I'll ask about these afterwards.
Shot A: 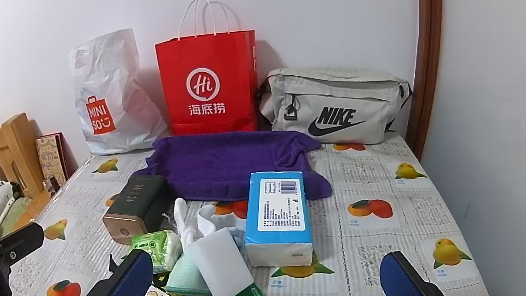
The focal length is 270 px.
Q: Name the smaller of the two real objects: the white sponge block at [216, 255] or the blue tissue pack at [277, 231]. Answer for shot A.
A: the white sponge block
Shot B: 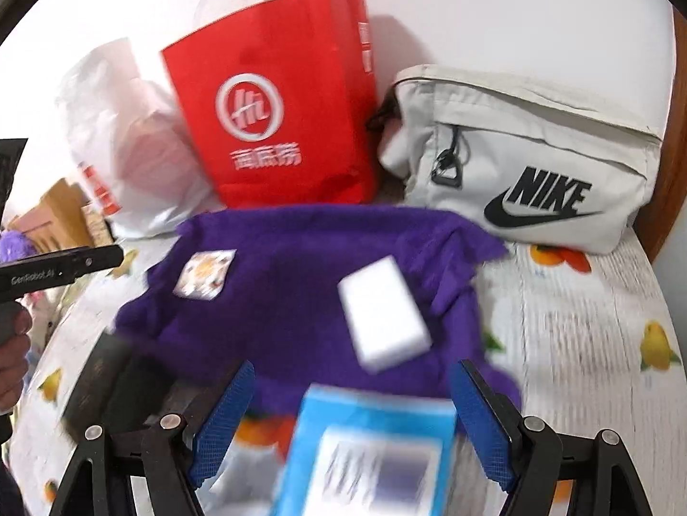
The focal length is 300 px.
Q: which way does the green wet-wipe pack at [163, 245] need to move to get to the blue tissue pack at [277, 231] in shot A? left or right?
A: right
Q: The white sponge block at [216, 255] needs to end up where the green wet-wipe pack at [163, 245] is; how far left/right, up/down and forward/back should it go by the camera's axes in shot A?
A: 7.7 cm left, 0.3 cm up, 2.0 cm forward
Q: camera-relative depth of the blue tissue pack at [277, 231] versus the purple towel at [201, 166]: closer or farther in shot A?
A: closer
